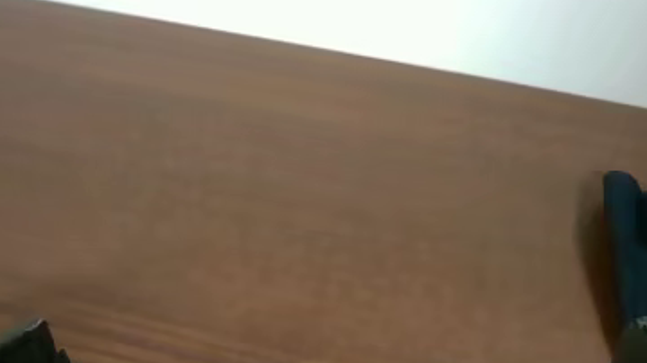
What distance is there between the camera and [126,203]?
38.3 centimetres

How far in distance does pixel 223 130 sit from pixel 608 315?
1.005ft

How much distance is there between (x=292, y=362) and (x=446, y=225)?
161 millimetres

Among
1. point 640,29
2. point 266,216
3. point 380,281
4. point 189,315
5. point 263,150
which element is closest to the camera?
point 189,315

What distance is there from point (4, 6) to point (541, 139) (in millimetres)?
552

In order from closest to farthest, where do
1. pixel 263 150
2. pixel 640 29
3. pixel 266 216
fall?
pixel 266 216, pixel 263 150, pixel 640 29

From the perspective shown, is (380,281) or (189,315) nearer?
(189,315)

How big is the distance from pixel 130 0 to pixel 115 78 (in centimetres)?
14.6

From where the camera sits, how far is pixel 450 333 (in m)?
0.324

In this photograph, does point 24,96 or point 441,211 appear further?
point 24,96

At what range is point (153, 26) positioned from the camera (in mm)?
616

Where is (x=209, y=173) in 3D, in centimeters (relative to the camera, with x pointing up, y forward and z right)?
(0.5, 42.0, -8.1)

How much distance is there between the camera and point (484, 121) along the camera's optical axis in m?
0.534

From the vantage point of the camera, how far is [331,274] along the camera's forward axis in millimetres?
351

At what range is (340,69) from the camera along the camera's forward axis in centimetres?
58.6

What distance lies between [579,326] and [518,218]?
101 millimetres

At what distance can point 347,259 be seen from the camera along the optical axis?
363 millimetres

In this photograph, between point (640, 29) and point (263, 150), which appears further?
point (640, 29)

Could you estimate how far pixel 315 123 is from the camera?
495 mm

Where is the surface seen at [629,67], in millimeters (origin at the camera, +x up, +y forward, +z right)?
(115, 584, 310)

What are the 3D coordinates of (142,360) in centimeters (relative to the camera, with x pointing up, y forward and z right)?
(-8.9, 28.7, -8.9)

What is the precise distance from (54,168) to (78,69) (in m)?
0.153

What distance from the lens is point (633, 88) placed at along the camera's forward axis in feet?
1.956
